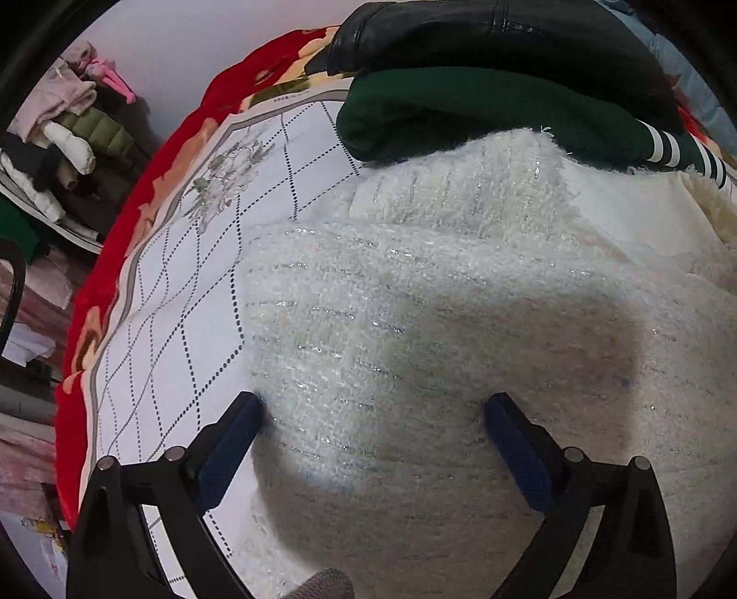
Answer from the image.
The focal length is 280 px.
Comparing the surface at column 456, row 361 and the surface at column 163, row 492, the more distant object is the surface at column 456, row 361.
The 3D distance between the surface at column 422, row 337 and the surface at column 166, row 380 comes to 20.0 cm.
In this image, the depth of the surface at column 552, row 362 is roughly 10.5 cm.
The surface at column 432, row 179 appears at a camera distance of 12.8 cm.
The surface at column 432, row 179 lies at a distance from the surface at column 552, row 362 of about 10.4 cm.
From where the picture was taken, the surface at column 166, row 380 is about 17.9 cm away.
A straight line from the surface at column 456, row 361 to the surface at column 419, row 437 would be 3.5 cm long.
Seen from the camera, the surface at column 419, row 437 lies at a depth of 10.3 cm.
